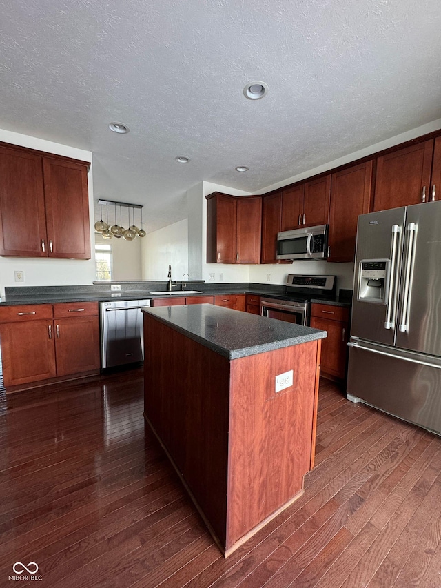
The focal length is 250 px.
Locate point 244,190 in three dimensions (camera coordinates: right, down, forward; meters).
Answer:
(0.43, -1.85, 4.48)

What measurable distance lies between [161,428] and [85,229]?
2415mm

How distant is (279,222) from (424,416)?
2811mm

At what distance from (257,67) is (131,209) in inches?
189

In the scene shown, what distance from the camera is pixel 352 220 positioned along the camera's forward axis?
9.22 ft

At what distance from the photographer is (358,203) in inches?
108

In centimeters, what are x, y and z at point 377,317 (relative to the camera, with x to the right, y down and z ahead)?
(138, 21, 220)

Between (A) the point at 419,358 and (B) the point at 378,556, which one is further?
(A) the point at 419,358

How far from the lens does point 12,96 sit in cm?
204

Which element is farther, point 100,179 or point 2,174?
point 100,179

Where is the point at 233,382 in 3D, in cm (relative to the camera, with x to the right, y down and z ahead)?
(5, 35, 99)

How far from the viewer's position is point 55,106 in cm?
218

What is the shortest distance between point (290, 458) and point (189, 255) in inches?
148

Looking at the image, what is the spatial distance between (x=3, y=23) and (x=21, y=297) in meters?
2.27

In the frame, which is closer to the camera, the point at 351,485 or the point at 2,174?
the point at 351,485

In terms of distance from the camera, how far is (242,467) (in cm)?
107

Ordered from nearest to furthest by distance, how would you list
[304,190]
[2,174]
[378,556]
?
1. [378,556]
2. [2,174]
3. [304,190]

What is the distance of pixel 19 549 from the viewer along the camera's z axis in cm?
108

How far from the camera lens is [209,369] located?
1120 millimetres

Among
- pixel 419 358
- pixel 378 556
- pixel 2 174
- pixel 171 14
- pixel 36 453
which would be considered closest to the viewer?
pixel 378 556

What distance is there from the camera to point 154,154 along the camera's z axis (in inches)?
120

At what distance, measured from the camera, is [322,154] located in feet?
10.1

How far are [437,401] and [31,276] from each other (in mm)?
4119
